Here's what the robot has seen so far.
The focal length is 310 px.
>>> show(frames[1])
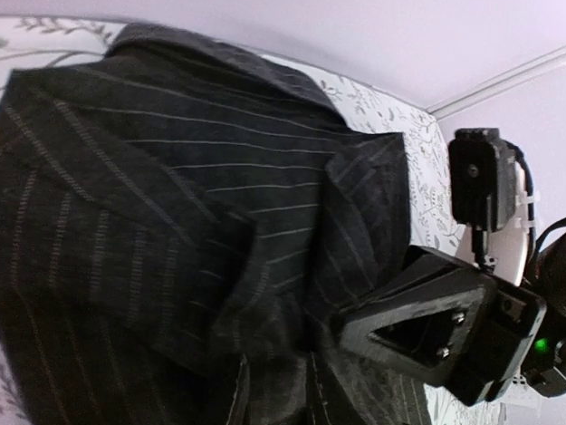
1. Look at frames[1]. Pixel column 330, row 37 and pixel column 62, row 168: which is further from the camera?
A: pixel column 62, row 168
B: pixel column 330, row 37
B
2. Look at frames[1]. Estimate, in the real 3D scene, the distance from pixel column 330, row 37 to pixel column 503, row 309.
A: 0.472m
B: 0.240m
B
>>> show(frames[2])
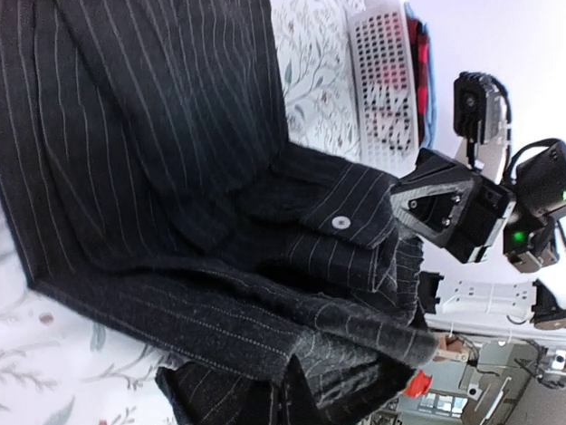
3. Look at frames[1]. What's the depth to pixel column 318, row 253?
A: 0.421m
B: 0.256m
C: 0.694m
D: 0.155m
D
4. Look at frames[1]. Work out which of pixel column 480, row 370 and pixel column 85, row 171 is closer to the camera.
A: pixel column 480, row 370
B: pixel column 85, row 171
B
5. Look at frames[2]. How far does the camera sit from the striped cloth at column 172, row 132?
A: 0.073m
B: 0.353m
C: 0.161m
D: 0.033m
C
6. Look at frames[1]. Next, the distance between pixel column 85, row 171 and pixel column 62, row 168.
0.007m
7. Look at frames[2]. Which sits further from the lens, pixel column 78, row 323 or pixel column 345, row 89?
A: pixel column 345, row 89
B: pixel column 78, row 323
A
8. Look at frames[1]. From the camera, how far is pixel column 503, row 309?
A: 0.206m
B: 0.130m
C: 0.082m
B
